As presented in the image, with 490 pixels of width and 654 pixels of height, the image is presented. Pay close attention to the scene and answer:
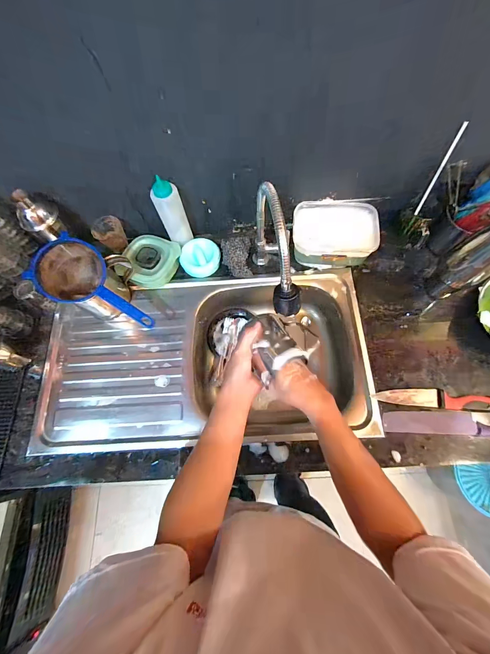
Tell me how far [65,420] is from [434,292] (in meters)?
0.91

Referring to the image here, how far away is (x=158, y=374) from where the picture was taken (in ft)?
2.10

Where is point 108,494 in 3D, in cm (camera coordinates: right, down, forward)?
(-63.8, 78.0, 132.3)

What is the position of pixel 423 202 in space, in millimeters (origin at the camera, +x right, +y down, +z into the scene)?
(417, -291, 642)

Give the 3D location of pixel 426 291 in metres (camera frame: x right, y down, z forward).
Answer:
(0.460, -0.090, 0.697)

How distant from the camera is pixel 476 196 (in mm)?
605

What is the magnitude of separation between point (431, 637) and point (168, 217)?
74.2cm

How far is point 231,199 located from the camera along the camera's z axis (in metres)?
0.70

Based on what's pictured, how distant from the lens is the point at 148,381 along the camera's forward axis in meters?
0.64

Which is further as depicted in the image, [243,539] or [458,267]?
[458,267]

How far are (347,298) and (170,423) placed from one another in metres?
0.50

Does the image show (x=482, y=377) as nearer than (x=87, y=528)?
Yes

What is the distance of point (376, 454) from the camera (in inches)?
22.38

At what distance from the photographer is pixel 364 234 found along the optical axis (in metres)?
0.67

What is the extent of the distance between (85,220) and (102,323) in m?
0.30

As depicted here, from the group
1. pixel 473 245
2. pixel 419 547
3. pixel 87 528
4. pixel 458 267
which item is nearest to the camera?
pixel 419 547

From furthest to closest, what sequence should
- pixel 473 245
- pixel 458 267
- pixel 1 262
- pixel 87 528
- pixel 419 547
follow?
pixel 87 528 → pixel 1 262 → pixel 458 267 → pixel 473 245 → pixel 419 547

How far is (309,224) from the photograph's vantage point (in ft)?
2.25

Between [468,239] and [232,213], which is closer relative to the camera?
[468,239]

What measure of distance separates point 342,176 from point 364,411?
1.766 ft

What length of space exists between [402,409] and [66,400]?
2.429 ft

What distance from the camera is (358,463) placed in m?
0.38

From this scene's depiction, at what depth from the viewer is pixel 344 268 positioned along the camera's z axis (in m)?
0.70
